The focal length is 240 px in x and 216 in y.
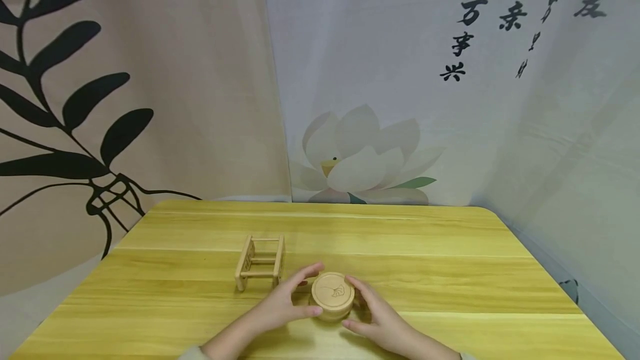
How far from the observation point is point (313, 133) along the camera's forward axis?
1.887 feet

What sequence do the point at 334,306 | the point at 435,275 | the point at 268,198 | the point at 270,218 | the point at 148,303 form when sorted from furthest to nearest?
the point at 268,198, the point at 270,218, the point at 435,275, the point at 148,303, the point at 334,306

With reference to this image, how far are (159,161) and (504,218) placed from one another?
952mm

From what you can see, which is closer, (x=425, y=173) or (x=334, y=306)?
(x=334, y=306)

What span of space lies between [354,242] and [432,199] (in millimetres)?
303

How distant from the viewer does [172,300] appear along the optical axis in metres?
0.45

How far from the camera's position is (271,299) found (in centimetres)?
38.5

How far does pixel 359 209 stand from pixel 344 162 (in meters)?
0.16

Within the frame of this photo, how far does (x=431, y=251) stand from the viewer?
1.891 ft

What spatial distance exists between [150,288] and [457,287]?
2.020 ft

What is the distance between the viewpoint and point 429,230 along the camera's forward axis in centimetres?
62.3

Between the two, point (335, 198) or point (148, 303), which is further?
point (335, 198)

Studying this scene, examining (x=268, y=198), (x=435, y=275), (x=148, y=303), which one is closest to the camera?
(x=148, y=303)

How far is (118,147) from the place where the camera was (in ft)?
1.86

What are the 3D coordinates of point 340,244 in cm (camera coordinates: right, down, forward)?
(4.0, 17.3, 58.6)

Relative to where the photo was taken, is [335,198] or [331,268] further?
[335,198]

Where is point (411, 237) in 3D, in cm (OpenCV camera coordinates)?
(21.8, 16.1, 60.2)

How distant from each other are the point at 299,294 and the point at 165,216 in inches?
17.35

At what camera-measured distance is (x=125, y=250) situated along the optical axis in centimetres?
54.5

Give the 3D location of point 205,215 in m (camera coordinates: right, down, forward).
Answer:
(-0.328, 0.106, 0.657)

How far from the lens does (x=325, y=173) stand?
0.67 m

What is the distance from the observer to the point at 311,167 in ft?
2.10

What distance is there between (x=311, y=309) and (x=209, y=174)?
1.527ft
